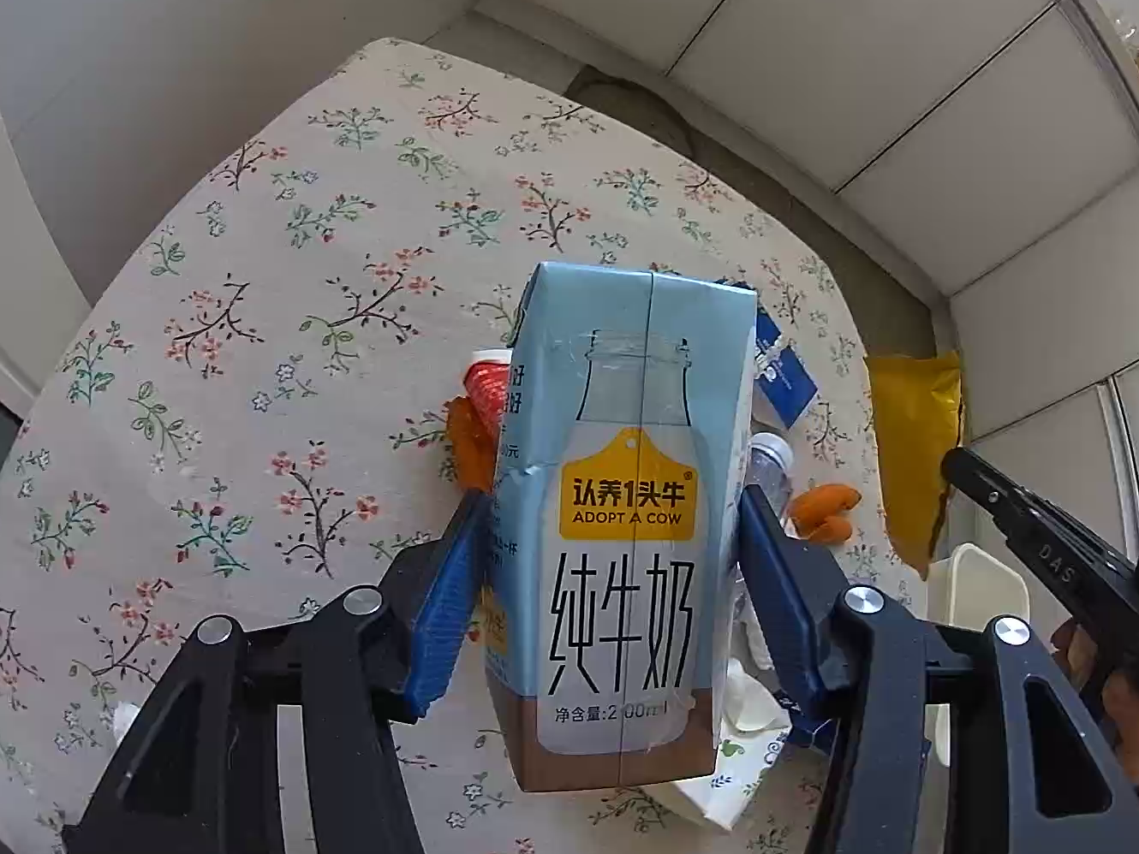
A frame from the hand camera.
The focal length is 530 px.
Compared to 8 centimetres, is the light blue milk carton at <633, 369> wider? no
